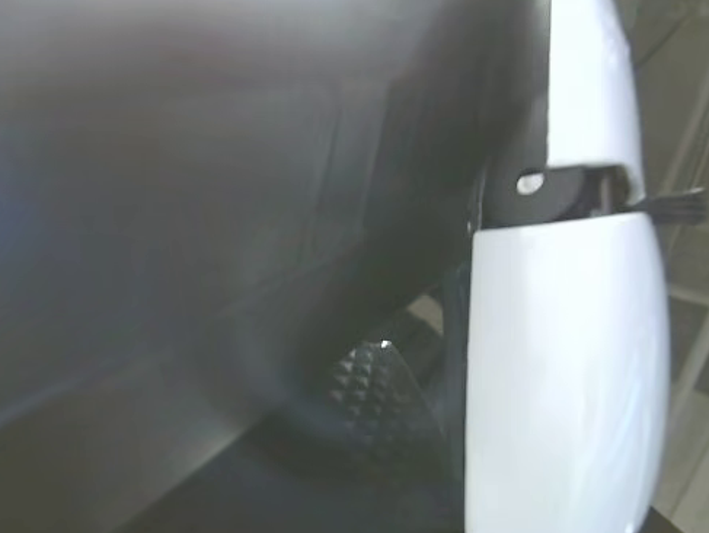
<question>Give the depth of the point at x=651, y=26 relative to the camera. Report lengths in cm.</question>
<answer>The camera is 196.5 cm from the point at x=651, y=26.</answer>
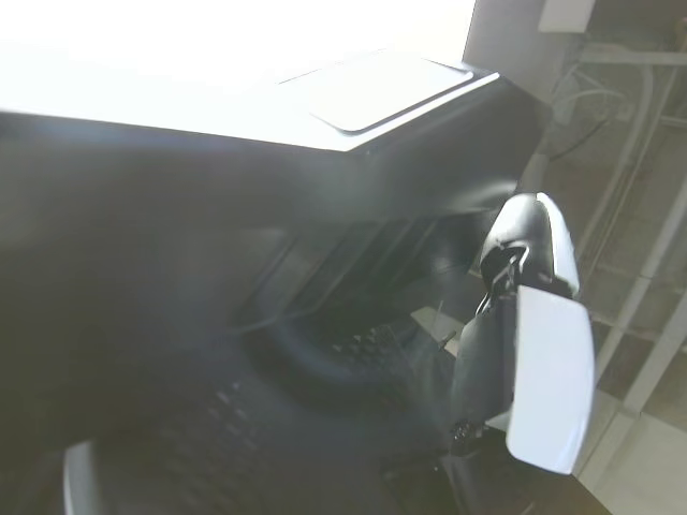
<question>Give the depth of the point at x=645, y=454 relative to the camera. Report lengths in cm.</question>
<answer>The camera is 228.1 cm from the point at x=645, y=454.</answer>
